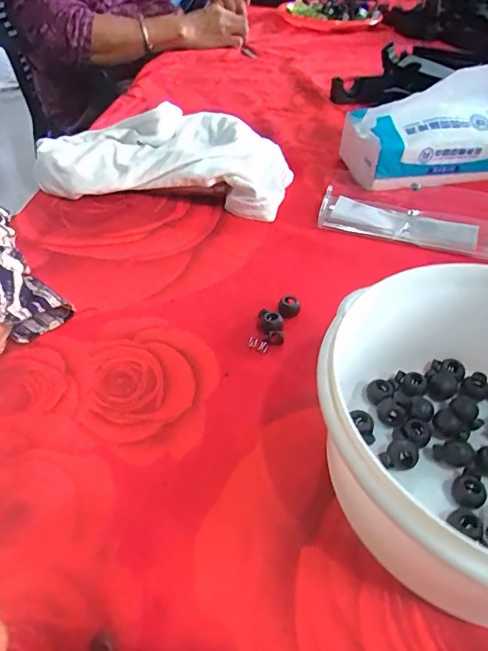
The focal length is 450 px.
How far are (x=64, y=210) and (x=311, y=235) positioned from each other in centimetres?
22.7

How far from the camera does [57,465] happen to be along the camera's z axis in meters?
0.237

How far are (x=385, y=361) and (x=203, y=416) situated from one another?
0.111 metres

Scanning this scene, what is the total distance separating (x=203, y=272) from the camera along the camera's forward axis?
35.0cm

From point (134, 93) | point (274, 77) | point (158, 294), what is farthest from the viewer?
point (274, 77)

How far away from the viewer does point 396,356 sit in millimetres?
266

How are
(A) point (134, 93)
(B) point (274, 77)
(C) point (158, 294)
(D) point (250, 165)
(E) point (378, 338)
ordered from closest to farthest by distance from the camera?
(E) point (378, 338) < (C) point (158, 294) < (D) point (250, 165) < (A) point (134, 93) < (B) point (274, 77)

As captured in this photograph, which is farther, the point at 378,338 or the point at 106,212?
the point at 106,212

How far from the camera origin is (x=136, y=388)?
10.87 inches

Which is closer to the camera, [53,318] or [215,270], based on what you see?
[53,318]

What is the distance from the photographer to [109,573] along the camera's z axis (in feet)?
0.670

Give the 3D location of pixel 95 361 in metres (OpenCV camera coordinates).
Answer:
(-0.094, 0.023, 0.287)

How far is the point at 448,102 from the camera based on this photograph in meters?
0.426

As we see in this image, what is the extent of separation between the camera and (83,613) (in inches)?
7.63

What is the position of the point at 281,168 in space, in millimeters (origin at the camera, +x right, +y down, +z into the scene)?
(37, -154, 437)

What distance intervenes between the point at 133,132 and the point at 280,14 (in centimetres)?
72.8

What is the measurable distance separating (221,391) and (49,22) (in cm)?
72.7

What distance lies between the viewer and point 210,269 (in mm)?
354

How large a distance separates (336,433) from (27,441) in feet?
0.566

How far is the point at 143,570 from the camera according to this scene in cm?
20.5

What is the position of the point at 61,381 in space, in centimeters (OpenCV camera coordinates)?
(-11.0, 3.4, 27.5)

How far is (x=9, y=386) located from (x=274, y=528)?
17.6 cm

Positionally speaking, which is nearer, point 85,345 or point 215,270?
point 85,345
